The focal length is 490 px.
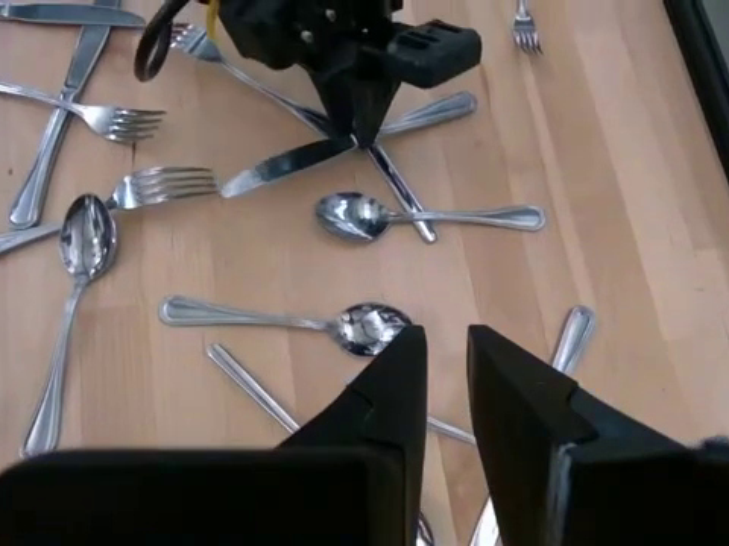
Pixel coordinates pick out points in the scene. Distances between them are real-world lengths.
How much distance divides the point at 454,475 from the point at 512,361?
0.285 meters

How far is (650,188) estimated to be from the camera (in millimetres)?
397

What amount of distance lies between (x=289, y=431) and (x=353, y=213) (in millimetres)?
161

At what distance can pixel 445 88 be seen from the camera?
0.415 m

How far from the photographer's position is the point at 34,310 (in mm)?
359

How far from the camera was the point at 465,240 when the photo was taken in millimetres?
381

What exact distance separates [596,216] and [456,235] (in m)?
0.118

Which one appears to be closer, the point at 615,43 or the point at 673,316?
the point at 673,316

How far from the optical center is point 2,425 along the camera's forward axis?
34.0 cm

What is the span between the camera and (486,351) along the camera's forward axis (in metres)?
0.090

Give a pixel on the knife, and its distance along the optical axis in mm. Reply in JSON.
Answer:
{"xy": [280, 164], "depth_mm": 390}

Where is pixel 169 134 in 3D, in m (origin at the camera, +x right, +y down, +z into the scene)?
(-0.151, -0.108, 0.395)

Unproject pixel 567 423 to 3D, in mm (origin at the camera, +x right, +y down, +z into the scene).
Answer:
(27, 20, 63)

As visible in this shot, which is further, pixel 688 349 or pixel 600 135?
pixel 600 135

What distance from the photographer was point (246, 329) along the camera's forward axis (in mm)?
359

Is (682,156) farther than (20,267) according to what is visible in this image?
Yes

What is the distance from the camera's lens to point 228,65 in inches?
16.22
